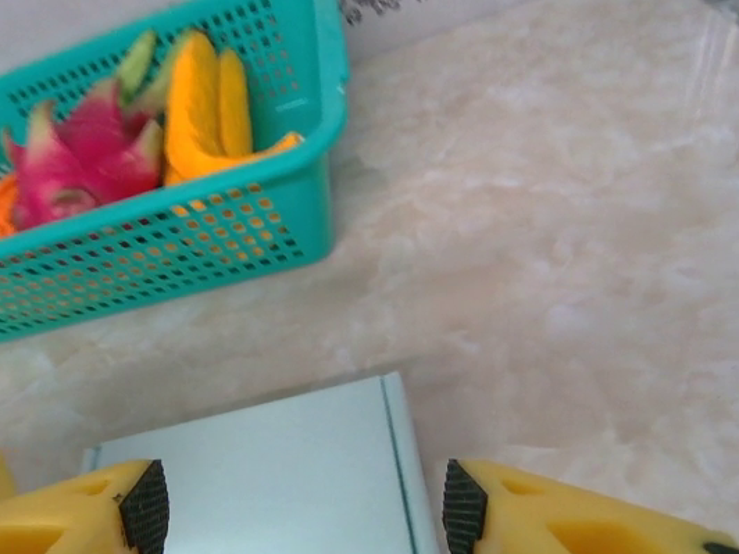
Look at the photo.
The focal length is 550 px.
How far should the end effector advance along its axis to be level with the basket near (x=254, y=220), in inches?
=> I'd say 8.5 inches.
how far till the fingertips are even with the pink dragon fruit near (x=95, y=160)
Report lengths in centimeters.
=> The pink dragon fruit near (x=95, y=160): 29.0 centimeters.
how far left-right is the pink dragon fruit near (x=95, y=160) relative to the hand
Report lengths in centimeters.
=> 13.6 centimeters to the left, roughly.
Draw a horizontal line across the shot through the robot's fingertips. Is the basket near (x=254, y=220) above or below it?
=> In the shot, the basket near (x=254, y=220) is above the robot's fingertips.
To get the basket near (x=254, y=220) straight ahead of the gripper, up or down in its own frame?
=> It's down.
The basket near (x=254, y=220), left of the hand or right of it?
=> For the basket near (x=254, y=220), it's left.
